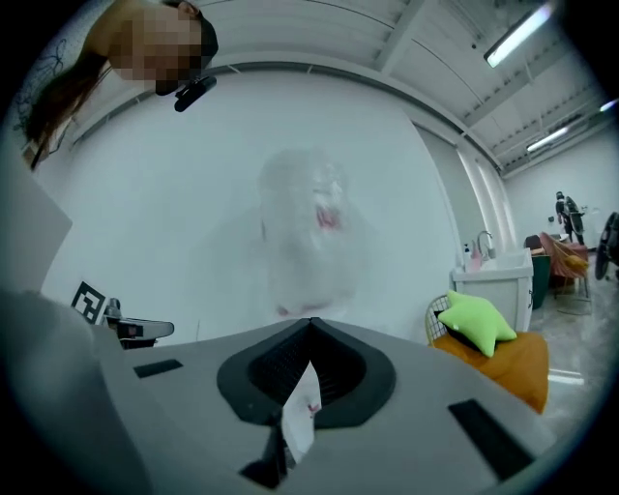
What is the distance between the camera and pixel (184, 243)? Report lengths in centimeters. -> ~50.4 centimeters
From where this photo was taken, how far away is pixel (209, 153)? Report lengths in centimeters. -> ~58.6 centimeters
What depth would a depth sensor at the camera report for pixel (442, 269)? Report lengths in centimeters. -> ~73.1 centimeters
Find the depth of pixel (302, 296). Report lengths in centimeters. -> ~35.1 centimeters
